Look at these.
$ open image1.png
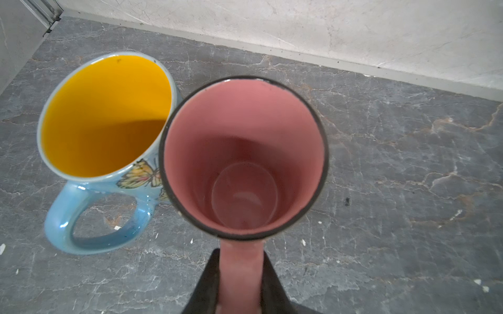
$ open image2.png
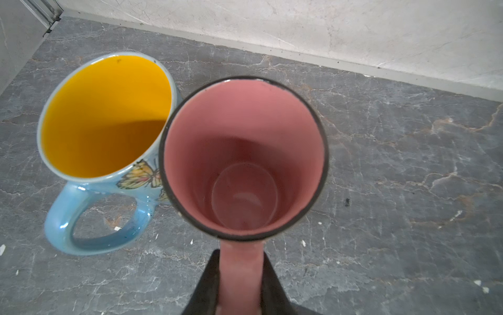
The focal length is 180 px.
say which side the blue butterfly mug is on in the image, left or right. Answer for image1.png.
Left

